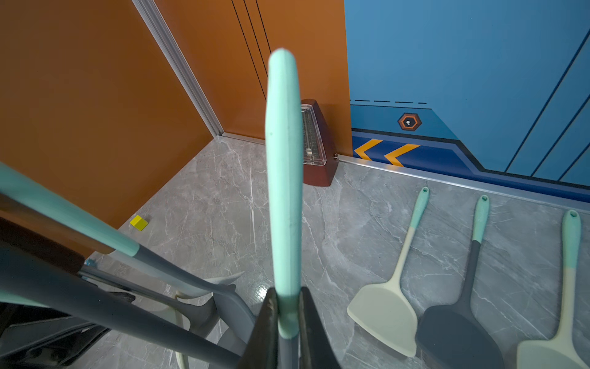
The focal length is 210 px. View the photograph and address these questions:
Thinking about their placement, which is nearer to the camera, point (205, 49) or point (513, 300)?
point (513, 300)

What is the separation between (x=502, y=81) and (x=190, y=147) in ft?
3.027

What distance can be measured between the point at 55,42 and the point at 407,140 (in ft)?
2.943

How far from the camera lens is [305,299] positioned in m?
0.078

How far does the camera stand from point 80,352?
195 millimetres

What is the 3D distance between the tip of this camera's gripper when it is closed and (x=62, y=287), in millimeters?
157

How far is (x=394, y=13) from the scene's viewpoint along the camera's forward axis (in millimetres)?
350

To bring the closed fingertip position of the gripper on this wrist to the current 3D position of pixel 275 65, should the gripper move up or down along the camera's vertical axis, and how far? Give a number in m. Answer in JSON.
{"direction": "up", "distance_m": 0.079}

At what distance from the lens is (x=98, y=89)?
0.597 m

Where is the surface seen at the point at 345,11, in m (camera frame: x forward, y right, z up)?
(0.386, 0.106, 0.293)

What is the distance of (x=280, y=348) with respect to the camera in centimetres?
6.7

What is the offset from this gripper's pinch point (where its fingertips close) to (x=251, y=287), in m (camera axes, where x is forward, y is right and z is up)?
(0.334, -0.077, -0.157)

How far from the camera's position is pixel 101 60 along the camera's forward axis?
0.590 meters

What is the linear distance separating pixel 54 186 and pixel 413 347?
89.0 cm

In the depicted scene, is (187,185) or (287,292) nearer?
(287,292)

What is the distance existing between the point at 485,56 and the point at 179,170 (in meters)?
0.931

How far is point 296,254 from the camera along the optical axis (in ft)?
0.238

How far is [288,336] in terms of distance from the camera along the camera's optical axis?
0.073 m

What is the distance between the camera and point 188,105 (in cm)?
81.8

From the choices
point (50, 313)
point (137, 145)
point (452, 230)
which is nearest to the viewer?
point (50, 313)

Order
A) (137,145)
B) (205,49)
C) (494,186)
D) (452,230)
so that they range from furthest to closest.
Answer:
(137,145) → (205,49) → (494,186) → (452,230)

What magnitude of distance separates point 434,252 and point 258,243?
0.359 meters

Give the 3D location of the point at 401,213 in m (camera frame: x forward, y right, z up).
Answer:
(0.445, 0.244, -0.067)

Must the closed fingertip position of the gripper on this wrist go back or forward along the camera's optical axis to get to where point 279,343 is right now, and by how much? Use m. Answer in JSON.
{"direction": "back", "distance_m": 0.027}

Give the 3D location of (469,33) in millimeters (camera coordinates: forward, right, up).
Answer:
(320, 281, 212)

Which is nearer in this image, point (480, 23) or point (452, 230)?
point (480, 23)

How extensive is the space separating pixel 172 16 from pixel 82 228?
0.727 meters
